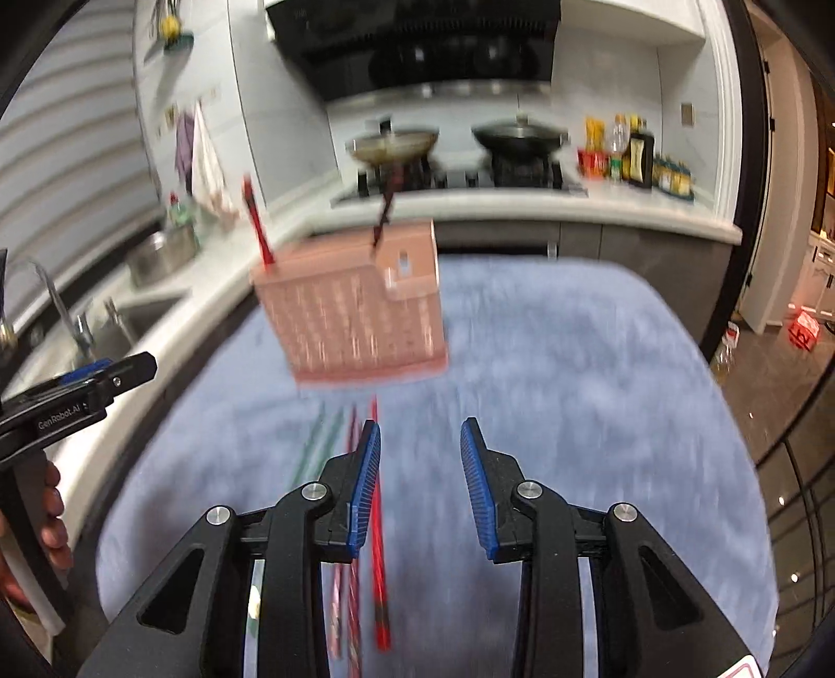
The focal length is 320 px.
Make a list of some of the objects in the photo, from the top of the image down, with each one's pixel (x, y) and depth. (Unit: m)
1. stainless steel pot: [522, 139]; 0.762 m
2. stainless steel pot: [388, 146]; 0.840 m
3. dark sauce bottle: [641, 147]; 0.732 m
4. gas stove: [420, 175]; 0.979 m
5. white towel: [209, 190]; 0.722 m
6. stainless steel pot: [164, 253]; 0.652 m
7. red chopstick: [267, 257]; 0.316 m
8. pink plastic basket: [340, 310]; 0.305 m
9. green chopstick: [326, 451]; 0.289 m
10. red chopstick: [381, 607]; 0.174 m

